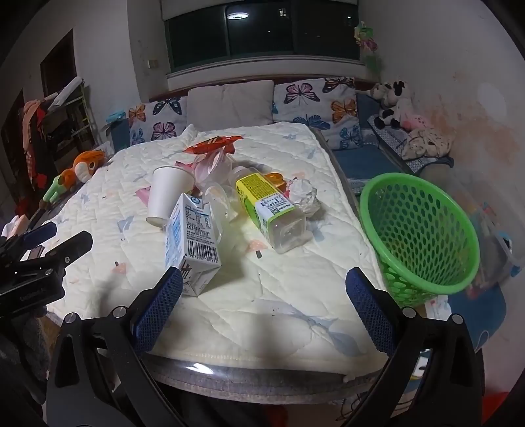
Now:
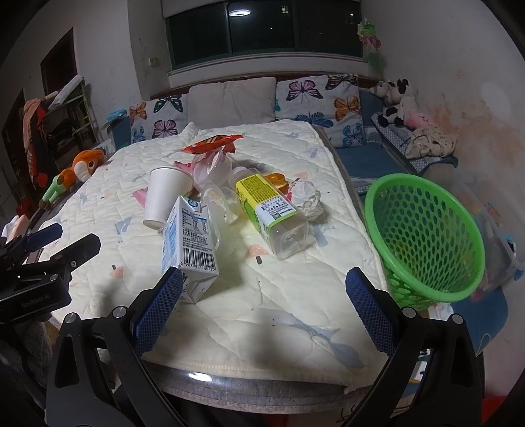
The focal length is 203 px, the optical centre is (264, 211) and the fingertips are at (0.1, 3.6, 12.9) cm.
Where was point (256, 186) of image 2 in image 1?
[256, 184]
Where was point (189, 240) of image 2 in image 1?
[193, 233]
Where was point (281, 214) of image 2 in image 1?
[279, 210]
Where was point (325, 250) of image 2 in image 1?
[322, 244]
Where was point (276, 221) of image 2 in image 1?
[275, 216]
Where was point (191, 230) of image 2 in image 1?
[194, 224]
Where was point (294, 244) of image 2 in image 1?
[292, 239]
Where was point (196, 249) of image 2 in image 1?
[199, 242]
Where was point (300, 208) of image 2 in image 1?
[298, 204]
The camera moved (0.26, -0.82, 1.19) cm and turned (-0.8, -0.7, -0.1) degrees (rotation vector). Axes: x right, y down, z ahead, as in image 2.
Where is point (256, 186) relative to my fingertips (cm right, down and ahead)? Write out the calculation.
In image 1: (256, 184)
Lens distortion: small
With the camera's turn undone = (256, 184) rotated by (0.8, 0.7, 0.1) degrees = (259, 181)
Disparity in y = 181 - 186 = -5 px, too small to triangulate
Estimated depth ~ 26.0 cm
Right of the camera = (x - centre x) * depth / focal length = (256 - 264) * 26.0 / 203 = -1.0 cm
Down from the camera = (y - centre y) * depth / focal length = (186 - 211) * 26.0 / 203 = -3.2 cm
From the fingertips = (right, down, depth) - fingertips = (-1.0, -3.2, 26.0) - (0.1, 3.6, 12.9) = (-1.1, -6.8, 13.1) cm
Between the fingers? no
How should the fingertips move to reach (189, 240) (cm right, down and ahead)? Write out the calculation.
In image 1: (193, 233)
Lens distortion: small
With the camera's turn undone = (193, 233) rotated by (0.8, 0.7, 0.1) degrees = (196, 230)
Disparity in y = 230 - 240 = -10 px
Pixels from centre = 230 - 211 = 19 px
Depth = (focal length * move down - pixels from centre * move ahead) / disparity = (203 * (-0.82) - 19 * 1.19) / (-10) = (-166.46 - 22.61) / (-10) = -189.07 / (-10) = 18.9 cm
Right of the camera ~ -7.4 cm
Down from the camera ~ 2.8 cm
From the fingertips = (right, down, depth) - fingertips = (-7.4, 2.8, 18.9) - (0.1, 3.6, 12.9) = (-7.5, -0.8, 6.0) cm
Between the fingers? no
